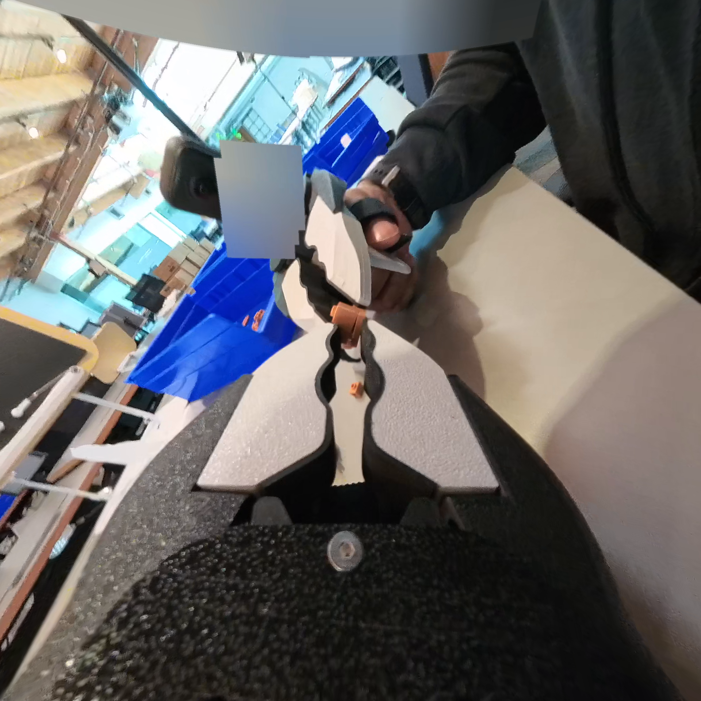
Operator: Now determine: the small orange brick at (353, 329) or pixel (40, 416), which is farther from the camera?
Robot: It's pixel (40, 416).
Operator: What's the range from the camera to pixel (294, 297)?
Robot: It's 18.5 centimetres away.
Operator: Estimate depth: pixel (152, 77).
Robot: Its depth is about 436.0 centimetres.
